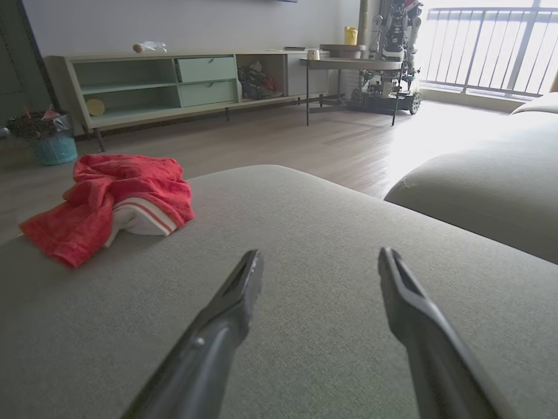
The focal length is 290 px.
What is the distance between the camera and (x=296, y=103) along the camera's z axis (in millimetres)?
3188

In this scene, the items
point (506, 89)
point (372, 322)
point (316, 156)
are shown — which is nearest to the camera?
point (372, 322)

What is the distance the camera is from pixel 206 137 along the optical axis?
7.011ft

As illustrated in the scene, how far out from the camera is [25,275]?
307 mm

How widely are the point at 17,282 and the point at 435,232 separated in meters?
0.446

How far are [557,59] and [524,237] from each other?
3.588m

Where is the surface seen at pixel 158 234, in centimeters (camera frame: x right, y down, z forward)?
(-13.3, 2.8, 33.8)

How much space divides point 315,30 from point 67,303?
134.78 inches

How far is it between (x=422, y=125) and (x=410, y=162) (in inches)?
39.64

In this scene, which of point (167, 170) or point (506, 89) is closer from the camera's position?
point (167, 170)

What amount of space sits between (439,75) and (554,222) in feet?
12.818

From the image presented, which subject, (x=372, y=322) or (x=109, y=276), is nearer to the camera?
(x=372, y=322)

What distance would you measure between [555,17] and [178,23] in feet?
11.342

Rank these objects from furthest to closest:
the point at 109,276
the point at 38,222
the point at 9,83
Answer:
the point at 9,83
the point at 38,222
the point at 109,276

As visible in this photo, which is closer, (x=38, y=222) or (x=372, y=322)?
(x=372, y=322)

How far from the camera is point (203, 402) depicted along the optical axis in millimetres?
62

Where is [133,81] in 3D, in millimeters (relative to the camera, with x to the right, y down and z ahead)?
(-939, -831, 2049)

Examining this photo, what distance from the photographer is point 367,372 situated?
17.0cm

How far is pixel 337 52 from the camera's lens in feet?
9.287

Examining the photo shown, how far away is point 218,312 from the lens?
7.8 cm

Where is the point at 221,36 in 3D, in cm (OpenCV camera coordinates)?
(-45.1, -138.6, 248.3)

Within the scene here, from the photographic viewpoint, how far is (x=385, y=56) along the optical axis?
263.2 centimetres

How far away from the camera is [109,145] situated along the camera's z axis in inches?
78.72
